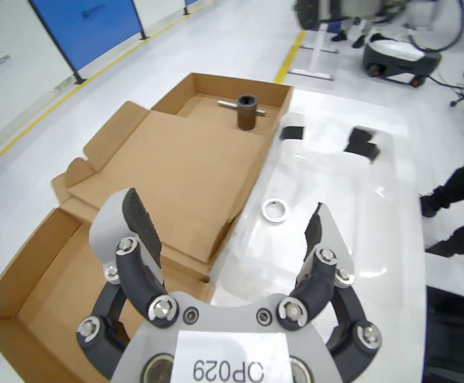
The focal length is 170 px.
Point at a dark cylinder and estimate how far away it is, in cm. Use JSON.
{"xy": [247, 104], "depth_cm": 41.1}
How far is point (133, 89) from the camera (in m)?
1.979
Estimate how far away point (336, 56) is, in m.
2.061
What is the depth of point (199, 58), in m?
2.259
